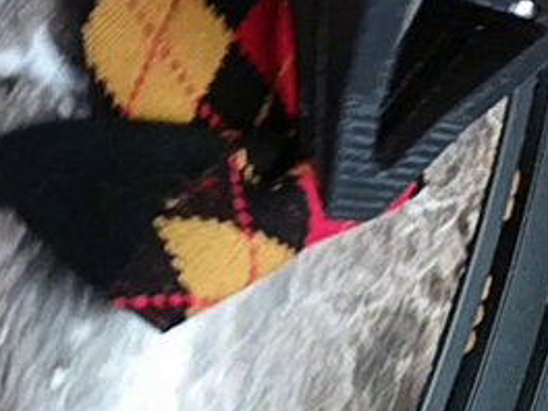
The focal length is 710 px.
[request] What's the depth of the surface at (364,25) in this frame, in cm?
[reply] The depth is 12.3 centimeters.
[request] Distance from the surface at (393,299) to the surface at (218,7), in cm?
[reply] Close to 9.3 centimeters.
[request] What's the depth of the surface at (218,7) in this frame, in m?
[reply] I'd estimate 0.160 meters.
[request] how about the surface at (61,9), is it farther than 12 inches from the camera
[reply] no
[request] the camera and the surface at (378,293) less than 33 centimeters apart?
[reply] yes
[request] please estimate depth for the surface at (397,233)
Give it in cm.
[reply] Roughly 20.1 centimeters.
